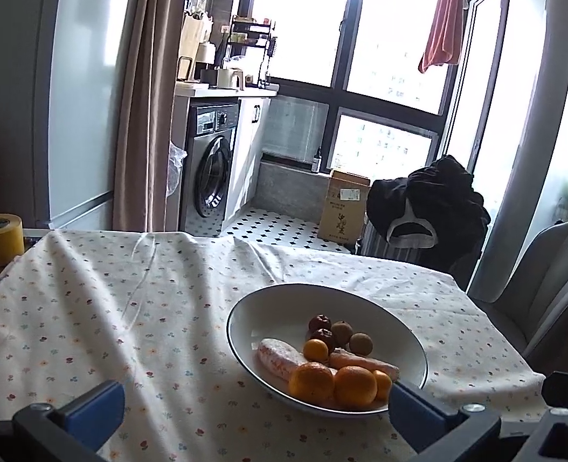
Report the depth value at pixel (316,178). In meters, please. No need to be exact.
2.87 m
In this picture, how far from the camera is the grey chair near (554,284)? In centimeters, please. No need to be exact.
107 cm
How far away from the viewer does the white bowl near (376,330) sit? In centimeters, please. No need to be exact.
44 cm
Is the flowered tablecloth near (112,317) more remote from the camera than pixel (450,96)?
nope
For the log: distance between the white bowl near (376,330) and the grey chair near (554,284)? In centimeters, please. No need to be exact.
99 cm
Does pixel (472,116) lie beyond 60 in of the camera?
yep
